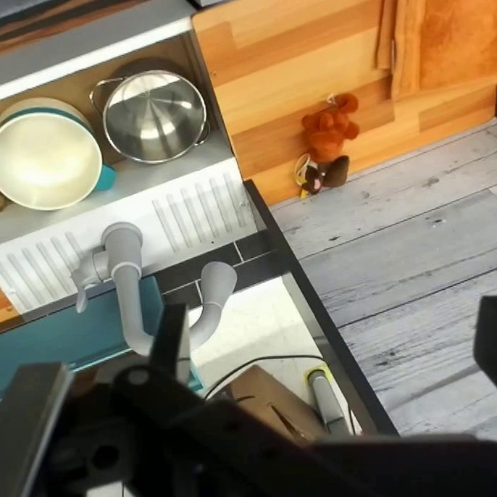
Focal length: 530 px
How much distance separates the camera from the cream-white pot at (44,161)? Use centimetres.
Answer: The distance from the camera to the cream-white pot at (44,161) is 65.9 cm.
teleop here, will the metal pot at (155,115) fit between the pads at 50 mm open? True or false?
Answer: False
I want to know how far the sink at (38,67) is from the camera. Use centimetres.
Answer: The range from the camera to the sink at (38,67) is 56.2 cm.
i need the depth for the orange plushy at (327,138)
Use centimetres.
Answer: In this image, the depth of the orange plushy at (327,138) is roughly 61.7 cm.
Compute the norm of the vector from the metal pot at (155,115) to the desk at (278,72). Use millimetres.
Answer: The vector from the metal pot at (155,115) to the desk at (278,72) has a length of 160 mm.
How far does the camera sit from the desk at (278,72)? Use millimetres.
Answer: From the viewpoint of this photo, the desk at (278,72) is 580 mm away.
